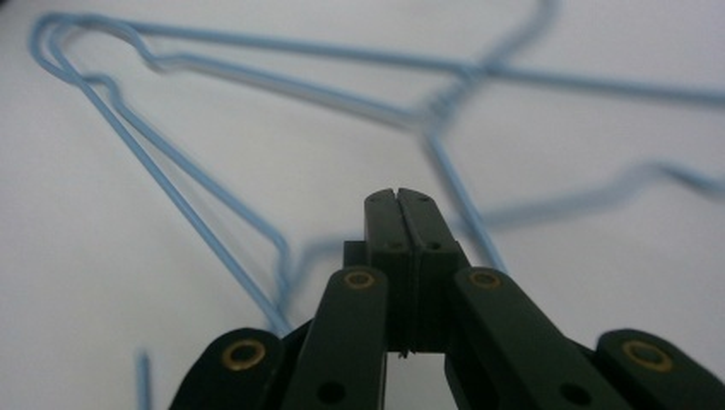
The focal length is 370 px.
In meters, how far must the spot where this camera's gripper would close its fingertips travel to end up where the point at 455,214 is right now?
0.055

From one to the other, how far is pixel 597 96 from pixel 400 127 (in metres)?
0.087

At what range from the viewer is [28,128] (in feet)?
0.670

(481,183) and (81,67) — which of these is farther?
(81,67)

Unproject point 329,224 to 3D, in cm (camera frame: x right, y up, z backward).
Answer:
(-1.4, -0.9, -16.4)

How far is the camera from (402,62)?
0.593 ft

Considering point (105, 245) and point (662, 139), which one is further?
point (105, 245)

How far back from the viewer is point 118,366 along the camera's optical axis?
0.528 feet

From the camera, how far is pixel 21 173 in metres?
0.197

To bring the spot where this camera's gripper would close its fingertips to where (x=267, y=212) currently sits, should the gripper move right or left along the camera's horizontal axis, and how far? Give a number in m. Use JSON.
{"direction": "left", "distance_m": 0.052}

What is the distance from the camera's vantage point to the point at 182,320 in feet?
0.533

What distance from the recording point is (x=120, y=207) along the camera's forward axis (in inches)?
7.19

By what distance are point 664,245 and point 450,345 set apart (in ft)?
0.394

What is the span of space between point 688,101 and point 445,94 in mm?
101

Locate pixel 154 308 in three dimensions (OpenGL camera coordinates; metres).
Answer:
(-0.093, -0.047, -0.166)

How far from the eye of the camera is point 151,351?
0.161 meters

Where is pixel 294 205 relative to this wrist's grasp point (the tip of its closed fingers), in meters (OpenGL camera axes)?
(-0.039, 0.006, -0.057)

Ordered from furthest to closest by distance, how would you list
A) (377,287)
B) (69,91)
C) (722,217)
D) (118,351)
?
(69,91)
(118,351)
(722,217)
(377,287)

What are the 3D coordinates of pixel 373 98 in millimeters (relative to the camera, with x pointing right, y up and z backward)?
(6, 51, -178)

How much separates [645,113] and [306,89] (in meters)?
0.152

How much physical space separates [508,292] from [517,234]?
0.297 feet

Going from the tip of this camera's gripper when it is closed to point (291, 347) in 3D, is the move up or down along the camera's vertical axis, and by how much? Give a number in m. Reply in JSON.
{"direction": "down", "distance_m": 0.018}

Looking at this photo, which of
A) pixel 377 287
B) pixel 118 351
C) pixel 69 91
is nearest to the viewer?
pixel 377 287

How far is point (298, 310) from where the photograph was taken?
0.511 ft

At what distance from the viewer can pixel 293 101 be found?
0.604ft

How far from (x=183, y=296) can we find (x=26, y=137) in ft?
0.446

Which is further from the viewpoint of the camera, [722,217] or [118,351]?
[118,351]
